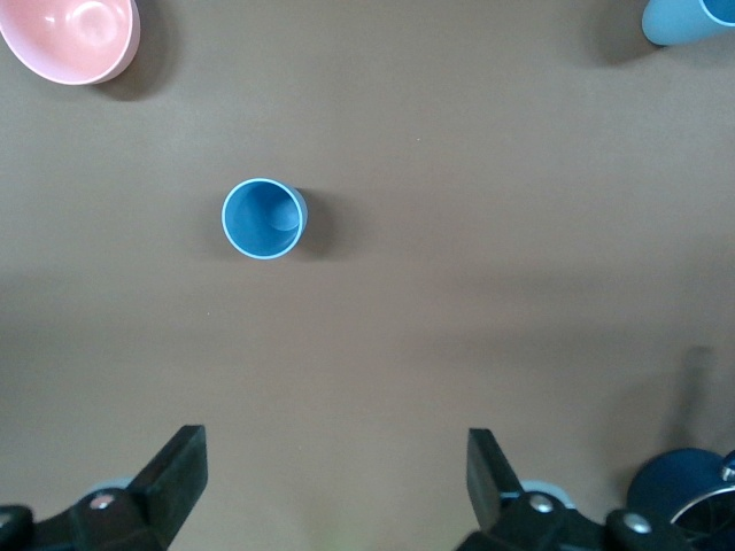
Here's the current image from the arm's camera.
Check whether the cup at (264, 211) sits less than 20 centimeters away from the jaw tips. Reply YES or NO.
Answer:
NO.
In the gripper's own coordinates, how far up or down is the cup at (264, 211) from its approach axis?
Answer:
Up by 9.5 centimeters.
